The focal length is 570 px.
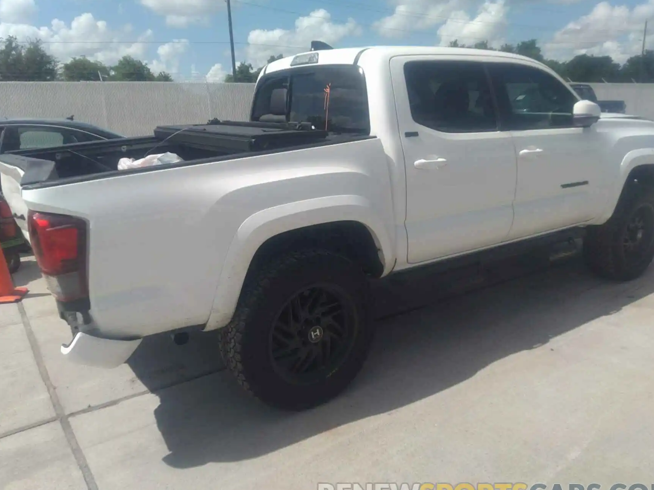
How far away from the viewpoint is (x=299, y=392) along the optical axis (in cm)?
324

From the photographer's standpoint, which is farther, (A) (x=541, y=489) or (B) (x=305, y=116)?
(B) (x=305, y=116)

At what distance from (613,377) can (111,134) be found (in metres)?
6.54

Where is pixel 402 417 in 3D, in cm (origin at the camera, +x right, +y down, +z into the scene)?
(43, 98, 324)

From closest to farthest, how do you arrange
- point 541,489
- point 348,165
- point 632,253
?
point 541,489
point 348,165
point 632,253

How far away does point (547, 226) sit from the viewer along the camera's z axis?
4.42m

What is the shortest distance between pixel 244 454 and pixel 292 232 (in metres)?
1.20

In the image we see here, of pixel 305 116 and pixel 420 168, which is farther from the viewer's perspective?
pixel 305 116

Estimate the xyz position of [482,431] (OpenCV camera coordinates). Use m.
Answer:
(0.84, 1.01, 3.07)

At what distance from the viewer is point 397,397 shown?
3456 mm

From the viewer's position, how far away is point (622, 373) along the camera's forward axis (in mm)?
3617

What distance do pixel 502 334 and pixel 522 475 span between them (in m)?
1.65

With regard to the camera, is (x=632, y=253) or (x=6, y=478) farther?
(x=632, y=253)

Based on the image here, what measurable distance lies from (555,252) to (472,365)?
148 cm

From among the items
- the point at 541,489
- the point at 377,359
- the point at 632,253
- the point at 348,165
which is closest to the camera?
the point at 541,489

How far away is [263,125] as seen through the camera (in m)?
4.16

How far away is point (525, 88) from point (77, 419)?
3885 millimetres

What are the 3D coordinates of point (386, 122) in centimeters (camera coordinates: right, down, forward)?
(36, -73, 340)

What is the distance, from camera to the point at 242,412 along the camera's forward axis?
11.1 feet

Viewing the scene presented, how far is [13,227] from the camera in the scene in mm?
6005

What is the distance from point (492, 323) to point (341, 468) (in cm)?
211

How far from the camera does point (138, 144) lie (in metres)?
4.38

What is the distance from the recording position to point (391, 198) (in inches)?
134
